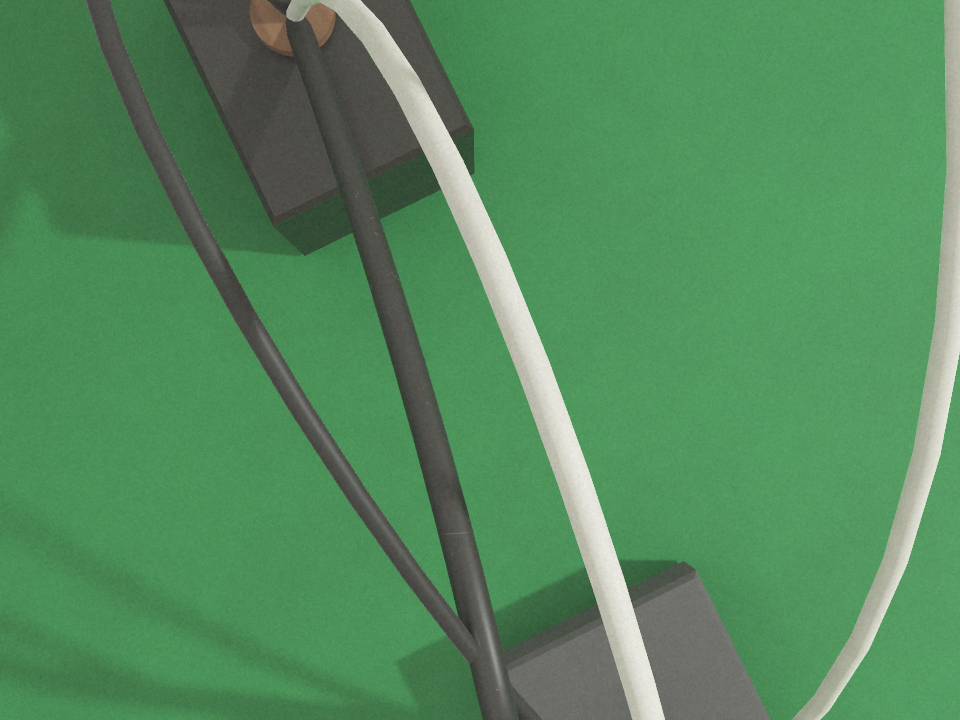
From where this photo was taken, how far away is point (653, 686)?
about 20.1 centimeters

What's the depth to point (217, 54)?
about 36.4 centimeters

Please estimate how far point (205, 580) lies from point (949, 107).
about 33.5 centimeters

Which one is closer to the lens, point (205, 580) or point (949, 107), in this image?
point (949, 107)

